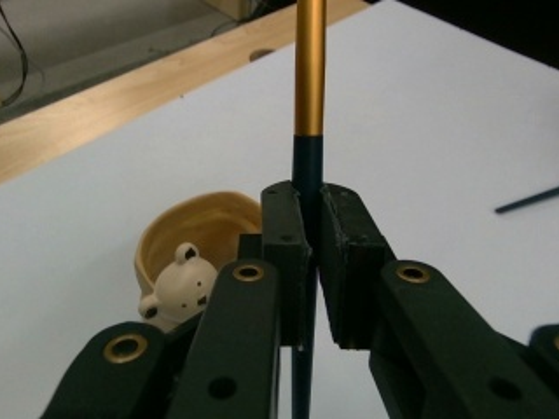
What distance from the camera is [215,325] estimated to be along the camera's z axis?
0.196ft

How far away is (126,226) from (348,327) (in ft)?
0.790

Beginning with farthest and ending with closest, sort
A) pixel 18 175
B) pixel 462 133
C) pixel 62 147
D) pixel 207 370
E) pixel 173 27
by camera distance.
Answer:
1. pixel 173 27
2. pixel 462 133
3. pixel 62 147
4. pixel 18 175
5. pixel 207 370

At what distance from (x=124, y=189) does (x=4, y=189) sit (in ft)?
0.309

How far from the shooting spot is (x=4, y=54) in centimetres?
157.2

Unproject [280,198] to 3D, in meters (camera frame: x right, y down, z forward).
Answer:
(0.000, -0.003, 0.101)

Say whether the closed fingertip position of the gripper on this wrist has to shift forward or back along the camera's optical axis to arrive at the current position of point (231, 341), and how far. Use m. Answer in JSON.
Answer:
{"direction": "back", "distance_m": 0.057}

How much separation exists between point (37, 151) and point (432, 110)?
403mm

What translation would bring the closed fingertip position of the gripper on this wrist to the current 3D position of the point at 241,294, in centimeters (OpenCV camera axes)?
(-1.3, 0.8, -4.6)

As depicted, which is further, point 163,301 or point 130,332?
point 163,301

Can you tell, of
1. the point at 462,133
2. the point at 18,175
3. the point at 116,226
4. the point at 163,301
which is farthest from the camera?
the point at 462,133

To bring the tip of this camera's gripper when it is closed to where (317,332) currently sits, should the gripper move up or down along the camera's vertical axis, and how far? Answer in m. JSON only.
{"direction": "down", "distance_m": 0.074}

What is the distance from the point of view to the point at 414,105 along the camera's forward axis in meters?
0.419

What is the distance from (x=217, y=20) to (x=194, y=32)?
0.172 metres

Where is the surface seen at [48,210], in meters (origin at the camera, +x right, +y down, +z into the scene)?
(-0.179, 0.001, 0.287)

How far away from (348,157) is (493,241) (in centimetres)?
14.0

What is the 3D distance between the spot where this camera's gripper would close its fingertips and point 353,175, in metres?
0.240

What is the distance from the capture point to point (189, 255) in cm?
15.7

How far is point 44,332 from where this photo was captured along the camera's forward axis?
231 mm

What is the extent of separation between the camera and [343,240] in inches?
3.22

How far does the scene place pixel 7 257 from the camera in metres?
0.259

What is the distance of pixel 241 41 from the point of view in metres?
0.504

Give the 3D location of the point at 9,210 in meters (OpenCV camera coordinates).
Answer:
(-0.208, 0.001, 0.284)

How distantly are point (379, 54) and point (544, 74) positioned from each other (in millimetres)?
206

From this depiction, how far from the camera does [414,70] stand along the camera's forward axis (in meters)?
0.462

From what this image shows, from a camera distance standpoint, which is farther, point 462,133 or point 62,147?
point 462,133

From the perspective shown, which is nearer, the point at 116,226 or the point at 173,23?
the point at 116,226
